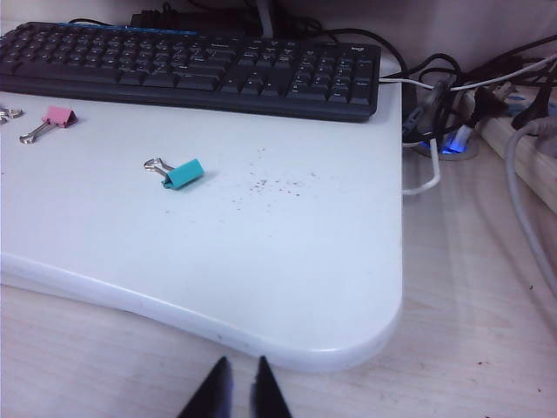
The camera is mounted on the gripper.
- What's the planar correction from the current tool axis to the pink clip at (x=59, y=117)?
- left: 19.2 cm and down: 3.3 cm
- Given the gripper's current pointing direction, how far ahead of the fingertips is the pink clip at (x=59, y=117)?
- 27.1 cm
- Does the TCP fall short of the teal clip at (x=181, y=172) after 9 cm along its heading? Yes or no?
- yes
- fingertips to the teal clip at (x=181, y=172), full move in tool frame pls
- left: 6.5 cm, down: 4.1 cm and forward: 18.2 cm
